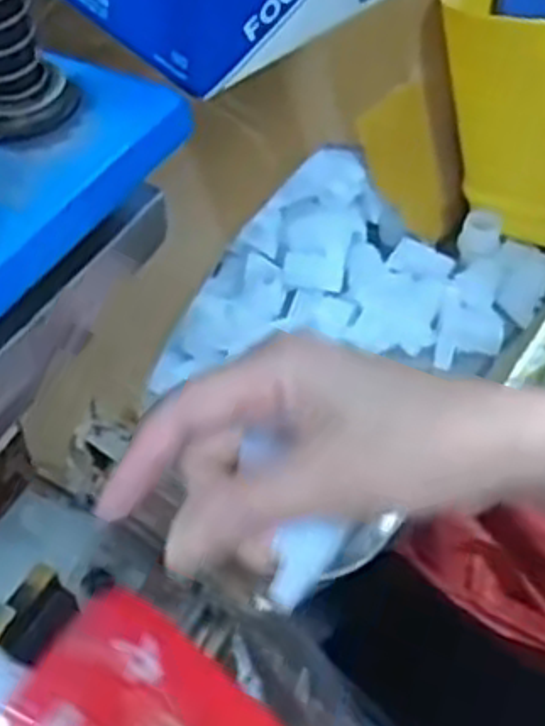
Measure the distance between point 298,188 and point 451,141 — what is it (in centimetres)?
8.8

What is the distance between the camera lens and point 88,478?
48.4 cm

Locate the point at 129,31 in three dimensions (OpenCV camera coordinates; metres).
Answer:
(-0.045, -0.105, 0.324)

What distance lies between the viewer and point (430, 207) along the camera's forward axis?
1.858 feet

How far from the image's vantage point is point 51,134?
0.927 feet

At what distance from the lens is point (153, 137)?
28.2 centimetres

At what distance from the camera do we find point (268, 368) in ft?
1.165

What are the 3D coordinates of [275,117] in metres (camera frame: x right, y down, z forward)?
(0.001, -0.107, 0.453)

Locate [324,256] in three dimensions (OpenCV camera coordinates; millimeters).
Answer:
(26, -54, 533)

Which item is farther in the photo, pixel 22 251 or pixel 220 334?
pixel 220 334

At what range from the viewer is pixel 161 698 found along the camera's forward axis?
0.368m

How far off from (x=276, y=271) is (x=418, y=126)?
4.12 inches

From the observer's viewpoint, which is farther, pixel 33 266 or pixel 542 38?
pixel 542 38

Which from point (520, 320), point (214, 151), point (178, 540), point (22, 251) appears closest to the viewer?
point (22, 251)

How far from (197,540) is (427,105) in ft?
0.933

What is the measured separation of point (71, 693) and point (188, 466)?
0.262ft

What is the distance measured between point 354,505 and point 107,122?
14.8cm

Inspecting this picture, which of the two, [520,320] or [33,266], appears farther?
[520,320]

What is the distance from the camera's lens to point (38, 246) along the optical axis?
25.9cm

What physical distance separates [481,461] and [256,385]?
0.076 m

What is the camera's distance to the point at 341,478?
34.9 cm

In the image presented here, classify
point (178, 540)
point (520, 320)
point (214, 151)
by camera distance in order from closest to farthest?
point (178, 540), point (214, 151), point (520, 320)

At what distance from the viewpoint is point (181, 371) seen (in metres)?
0.497
